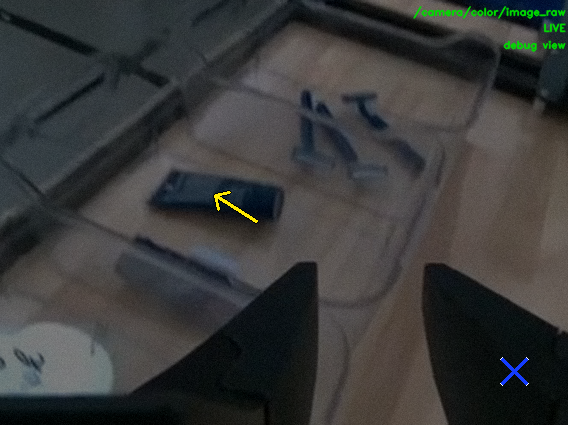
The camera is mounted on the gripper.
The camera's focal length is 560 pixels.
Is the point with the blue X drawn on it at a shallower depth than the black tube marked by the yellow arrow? Yes
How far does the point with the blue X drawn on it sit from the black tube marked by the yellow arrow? Approx. 37.5cm
